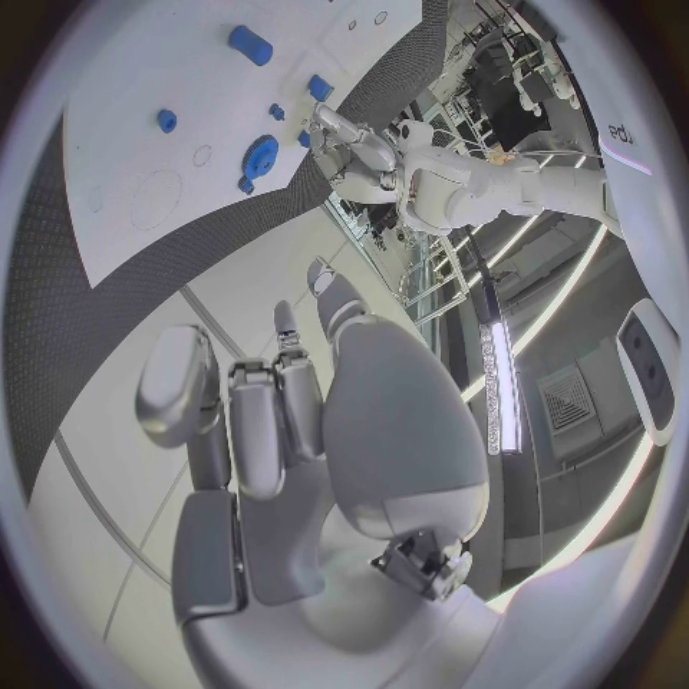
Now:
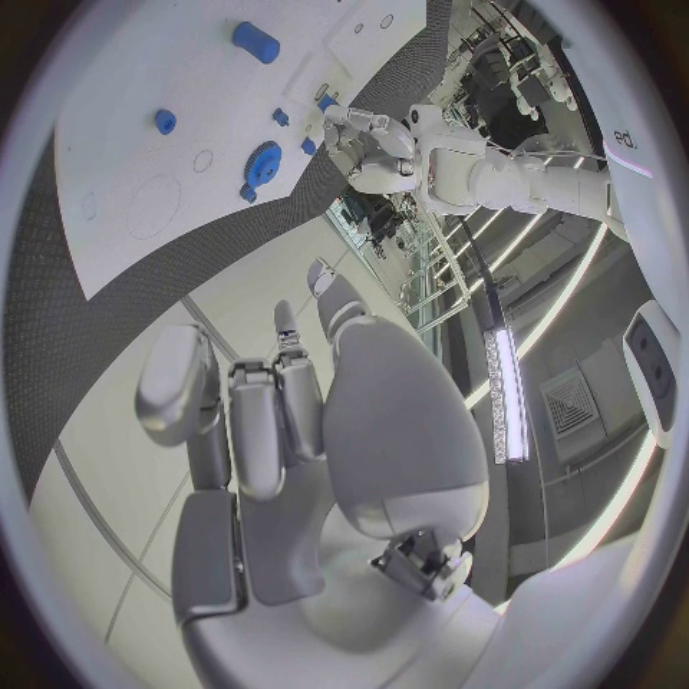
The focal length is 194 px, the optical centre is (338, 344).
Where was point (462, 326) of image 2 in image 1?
[461, 319]
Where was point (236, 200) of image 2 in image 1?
[234, 191]
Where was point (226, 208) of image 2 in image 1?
[224, 200]
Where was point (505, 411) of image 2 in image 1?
[500, 404]
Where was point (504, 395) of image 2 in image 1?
[498, 388]
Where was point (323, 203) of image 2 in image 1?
[321, 194]
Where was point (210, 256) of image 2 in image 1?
[209, 246]
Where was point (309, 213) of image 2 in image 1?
[306, 204]
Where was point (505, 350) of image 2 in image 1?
[501, 344]
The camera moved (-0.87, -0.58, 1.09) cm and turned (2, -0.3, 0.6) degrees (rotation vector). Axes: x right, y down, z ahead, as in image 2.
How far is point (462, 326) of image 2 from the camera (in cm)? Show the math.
Match in image 1: (461, 319)
Lens distortion: too large to triangulate
Depth ≈ 275.5 cm
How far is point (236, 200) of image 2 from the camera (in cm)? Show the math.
Match in image 1: (234, 191)
Lens distortion: too large to triangulate
Depth ≈ 24.5 cm
